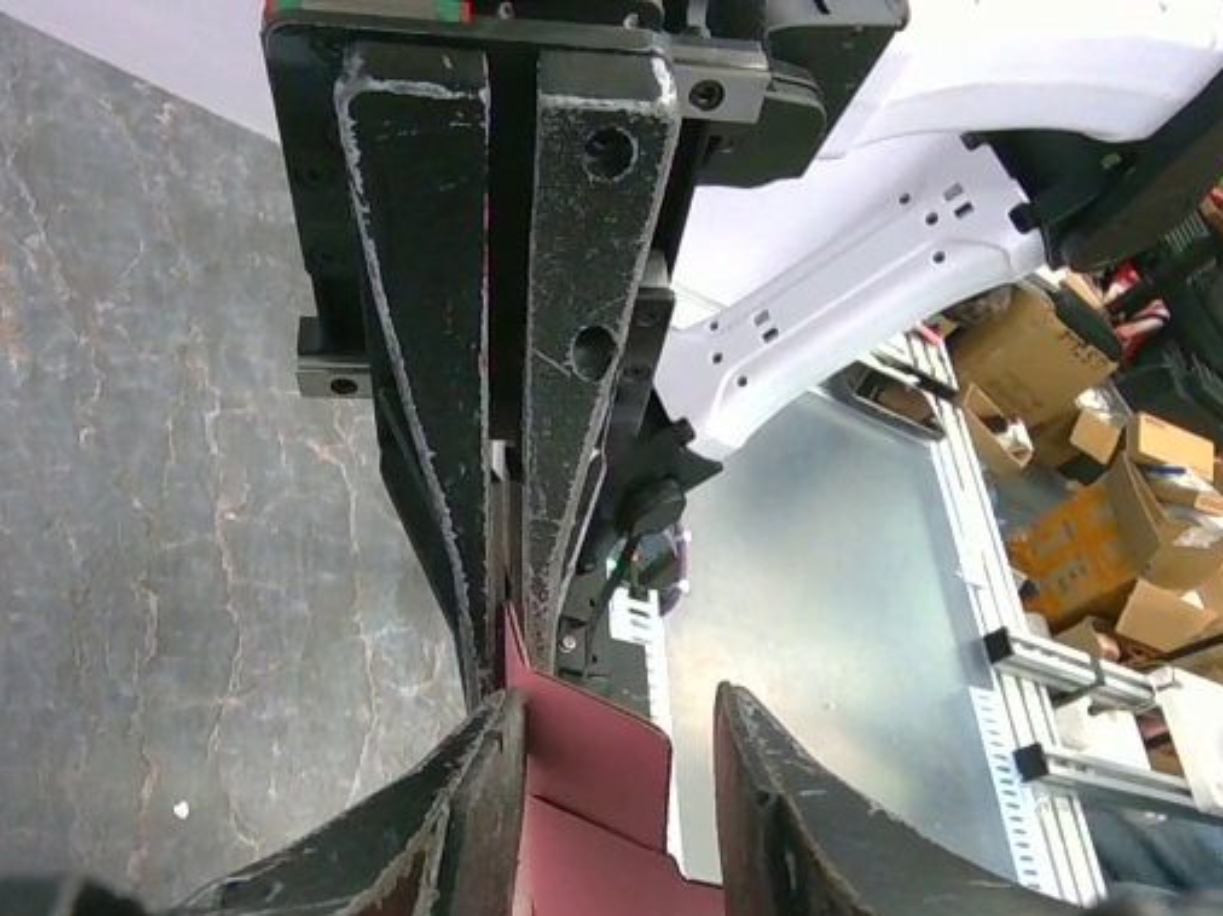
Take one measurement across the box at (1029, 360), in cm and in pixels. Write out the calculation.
Physical span ≈ 28.9 cm
Edge pixels: (992, 400), (1065, 323)
Span in the image = sqrt((1065 - 992)^2 + (400 - 323)^2) = 106 px
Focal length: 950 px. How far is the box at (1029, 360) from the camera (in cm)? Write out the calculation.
Distance from the camera = focal length * physical span / span in the image = 950 * 28.9 / 106 = 259.0 cm
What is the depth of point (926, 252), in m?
0.437
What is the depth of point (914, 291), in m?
0.444
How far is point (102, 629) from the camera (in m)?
0.435
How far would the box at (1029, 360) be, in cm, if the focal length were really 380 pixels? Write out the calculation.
Distance from the camera = focal length * physical span / span in the image = 380 * 28.9 / 106 = 103.6 cm
